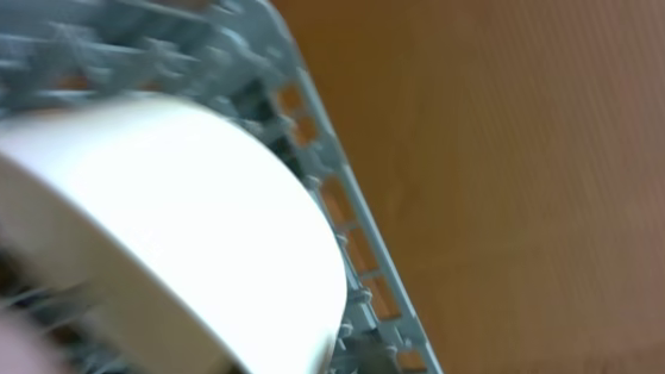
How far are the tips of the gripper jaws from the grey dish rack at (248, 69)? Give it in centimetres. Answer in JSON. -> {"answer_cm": 31.8}
